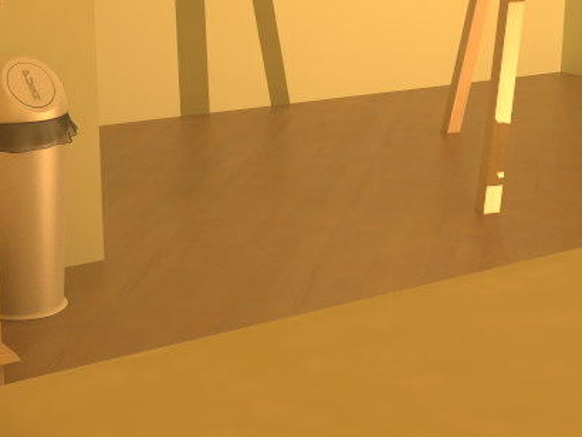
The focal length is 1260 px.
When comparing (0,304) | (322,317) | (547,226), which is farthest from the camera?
(547,226)

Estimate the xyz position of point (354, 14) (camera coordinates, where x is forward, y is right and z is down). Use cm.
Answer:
(500, 25, -81)

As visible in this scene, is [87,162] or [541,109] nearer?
[87,162]

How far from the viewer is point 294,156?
13.3 ft

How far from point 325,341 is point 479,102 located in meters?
3.74

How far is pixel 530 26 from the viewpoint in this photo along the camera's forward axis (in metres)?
5.57

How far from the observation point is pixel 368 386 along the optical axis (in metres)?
1.24

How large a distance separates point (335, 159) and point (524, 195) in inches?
26.7

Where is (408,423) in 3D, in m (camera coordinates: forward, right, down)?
(1.16, 0.11, 0.19)

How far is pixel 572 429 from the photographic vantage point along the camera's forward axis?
1.15 m

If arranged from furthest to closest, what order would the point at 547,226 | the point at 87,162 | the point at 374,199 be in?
the point at 374,199 > the point at 547,226 > the point at 87,162

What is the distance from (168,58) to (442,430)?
11.7 ft

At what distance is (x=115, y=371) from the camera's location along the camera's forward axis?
127cm

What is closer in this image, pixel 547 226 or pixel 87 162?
pixel 87 162

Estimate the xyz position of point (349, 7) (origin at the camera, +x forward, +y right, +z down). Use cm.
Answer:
(498, 23, -83)

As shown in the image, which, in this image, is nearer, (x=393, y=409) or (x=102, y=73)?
(x=393, y=409)

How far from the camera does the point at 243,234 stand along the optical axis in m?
3.21

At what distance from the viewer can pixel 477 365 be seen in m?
1.29

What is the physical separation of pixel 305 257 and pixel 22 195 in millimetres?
767

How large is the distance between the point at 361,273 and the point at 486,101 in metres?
2.27

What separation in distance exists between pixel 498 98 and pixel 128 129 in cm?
152

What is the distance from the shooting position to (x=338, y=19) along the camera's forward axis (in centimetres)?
497

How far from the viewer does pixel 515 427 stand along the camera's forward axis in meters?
1.14
